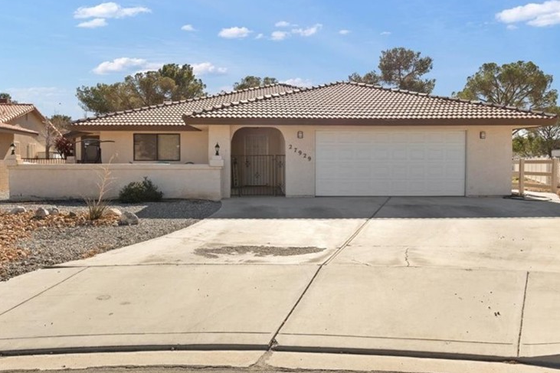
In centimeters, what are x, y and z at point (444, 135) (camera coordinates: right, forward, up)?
(561, 1974, 175)

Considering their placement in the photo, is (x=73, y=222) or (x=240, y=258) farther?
(x=73, y=222)

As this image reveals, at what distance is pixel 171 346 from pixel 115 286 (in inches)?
89.9

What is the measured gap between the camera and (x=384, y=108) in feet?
65.7

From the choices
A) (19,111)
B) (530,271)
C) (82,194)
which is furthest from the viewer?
(19,111)

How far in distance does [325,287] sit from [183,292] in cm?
186

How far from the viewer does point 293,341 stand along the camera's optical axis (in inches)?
230

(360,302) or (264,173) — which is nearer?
(360,302)

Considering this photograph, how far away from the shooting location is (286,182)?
19662 mm

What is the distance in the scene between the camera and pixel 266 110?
1936cm

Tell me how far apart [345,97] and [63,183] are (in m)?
10.6

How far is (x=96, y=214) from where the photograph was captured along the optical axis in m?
13.0

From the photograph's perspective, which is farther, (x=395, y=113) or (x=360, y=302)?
(x=395, y=113)

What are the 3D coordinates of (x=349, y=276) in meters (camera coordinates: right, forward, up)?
(0.98, 8.16, -1.27)

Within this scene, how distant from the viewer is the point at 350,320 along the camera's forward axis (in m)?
6.43

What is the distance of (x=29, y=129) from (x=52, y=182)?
21.2 m

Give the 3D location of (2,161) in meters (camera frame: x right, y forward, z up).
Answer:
(-13.08, 27.15, 1.20)

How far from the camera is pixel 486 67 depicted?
45380mm

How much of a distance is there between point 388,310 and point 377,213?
8.80m

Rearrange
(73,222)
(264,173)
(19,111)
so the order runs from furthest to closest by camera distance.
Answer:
(19,111), (264,173), (73,222)

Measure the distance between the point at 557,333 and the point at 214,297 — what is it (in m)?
3.88

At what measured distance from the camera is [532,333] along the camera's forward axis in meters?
5.97

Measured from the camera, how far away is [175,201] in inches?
712
